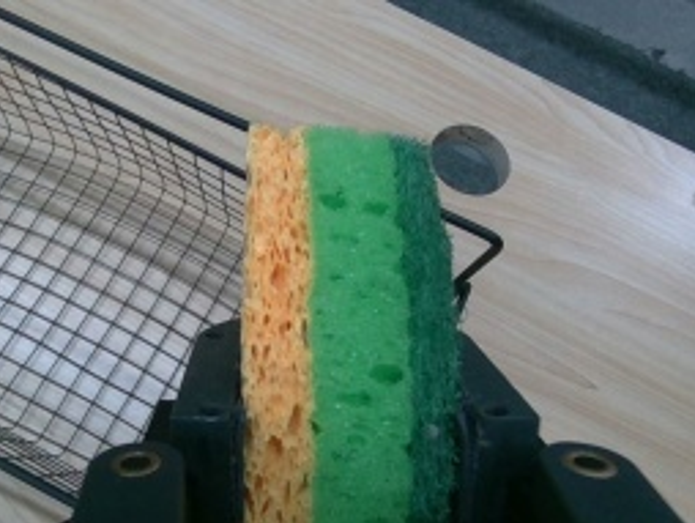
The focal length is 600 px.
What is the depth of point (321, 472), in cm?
7.2
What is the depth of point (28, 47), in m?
0.347
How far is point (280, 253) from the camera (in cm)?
8.0
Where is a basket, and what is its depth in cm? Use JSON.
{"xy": [31, 362], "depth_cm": 28.8}
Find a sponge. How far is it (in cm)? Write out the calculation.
Pixel: (348, 319)
Opposite edges: (244, 390), (455, 395)
Apparent span = √((455 − 244)² + (395 − 390)²) = 211 px
Real span ≈ 2.7 cm
Distance from the camera = focal length × real span ÷ apparent span = 600 × 2.7 ÷ 211 = 7.7 cm
